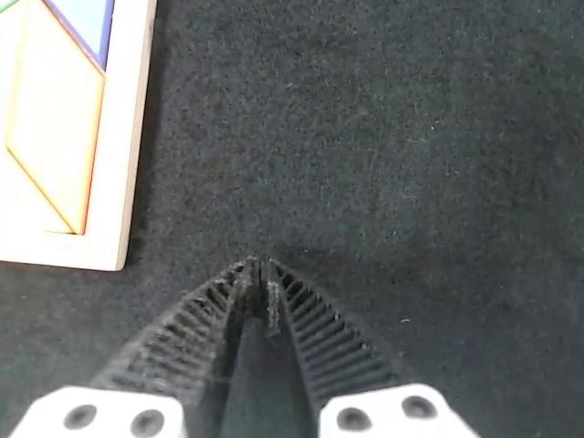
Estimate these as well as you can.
Tell me how far into the scene the surface at (576, 79) sits, measured from the camera. Give it in centimeters.

15.1 centimeters

Depth of the surface at (430, 165) from the viewer? Give it in centimeters.

14.5 centimeters

How far is the surface at (105, 401) located from the surface at (63, 186)? Give it in centimeters.

7.9 centimeters

